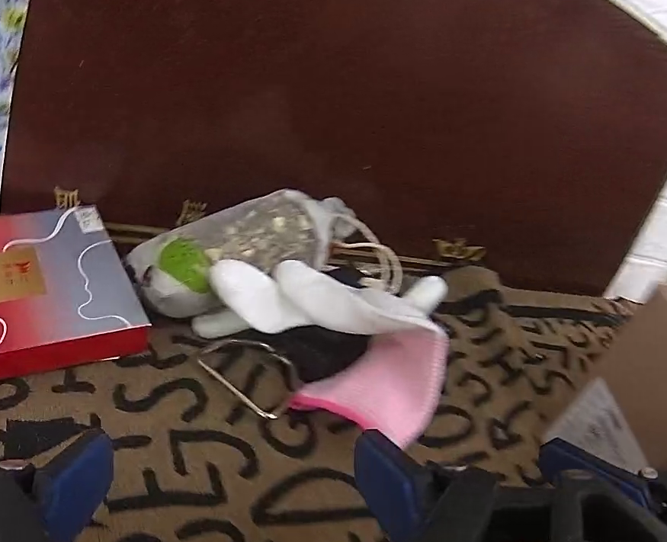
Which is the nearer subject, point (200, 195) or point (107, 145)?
point (107, 145)

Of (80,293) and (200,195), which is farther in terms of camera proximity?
(200,195)

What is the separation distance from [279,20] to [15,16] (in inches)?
5.30

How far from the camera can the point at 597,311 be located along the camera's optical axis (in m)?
0.458

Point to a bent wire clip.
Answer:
[244, 373]

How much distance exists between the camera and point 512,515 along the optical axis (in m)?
0.094

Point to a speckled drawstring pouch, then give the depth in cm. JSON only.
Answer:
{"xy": [267, 232], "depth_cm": 28.1}

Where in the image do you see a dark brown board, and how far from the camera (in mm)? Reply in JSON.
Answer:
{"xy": [358, 53], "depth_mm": 301}

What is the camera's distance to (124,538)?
190mm

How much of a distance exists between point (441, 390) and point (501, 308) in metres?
0.093

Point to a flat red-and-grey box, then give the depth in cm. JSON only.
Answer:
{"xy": [0, 297], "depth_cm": 22.8}

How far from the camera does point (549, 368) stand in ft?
1.188

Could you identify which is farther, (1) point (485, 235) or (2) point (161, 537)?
(1) point (485, 235)

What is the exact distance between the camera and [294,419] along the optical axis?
26.3 centimetres

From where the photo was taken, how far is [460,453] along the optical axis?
279 millimetres

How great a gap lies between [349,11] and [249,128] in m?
0.087

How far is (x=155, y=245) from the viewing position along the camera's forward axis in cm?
28.2

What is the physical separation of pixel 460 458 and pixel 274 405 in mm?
101

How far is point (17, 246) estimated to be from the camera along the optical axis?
25.7 centimetres

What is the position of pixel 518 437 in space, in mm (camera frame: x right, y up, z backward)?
(108, -92, -302)

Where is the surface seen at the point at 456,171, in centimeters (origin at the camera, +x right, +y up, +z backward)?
(8.4, 6.6, -37.0)
